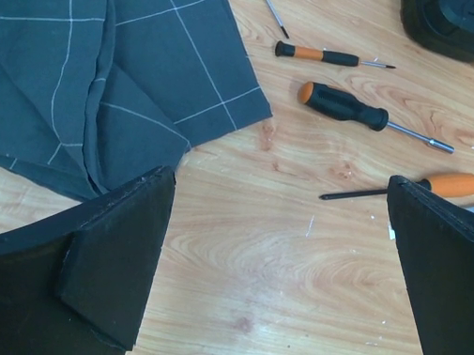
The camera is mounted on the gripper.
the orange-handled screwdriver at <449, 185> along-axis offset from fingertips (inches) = 5.1
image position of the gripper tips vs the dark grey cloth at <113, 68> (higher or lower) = lower
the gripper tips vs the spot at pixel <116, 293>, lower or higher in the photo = higher
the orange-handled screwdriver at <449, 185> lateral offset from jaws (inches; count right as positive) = +7.0
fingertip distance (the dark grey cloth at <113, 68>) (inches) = 8.0
